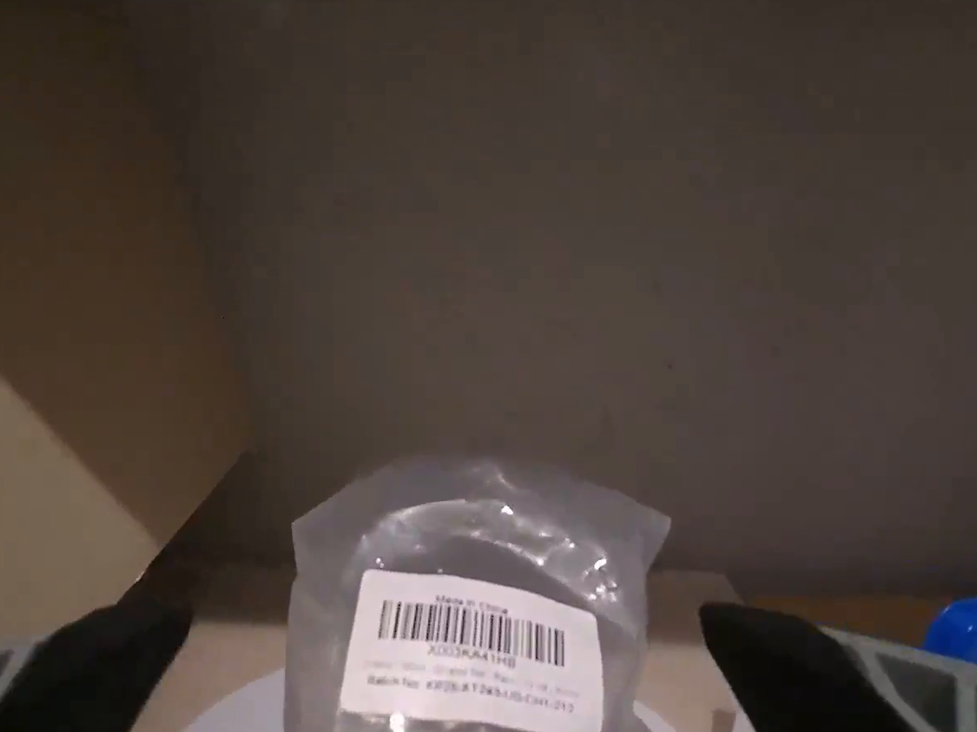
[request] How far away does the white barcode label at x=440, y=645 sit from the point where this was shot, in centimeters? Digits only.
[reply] 14.9
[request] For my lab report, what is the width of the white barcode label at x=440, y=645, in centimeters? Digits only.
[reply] 2.7
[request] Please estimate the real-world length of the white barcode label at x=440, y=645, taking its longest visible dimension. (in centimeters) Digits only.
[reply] 4.9
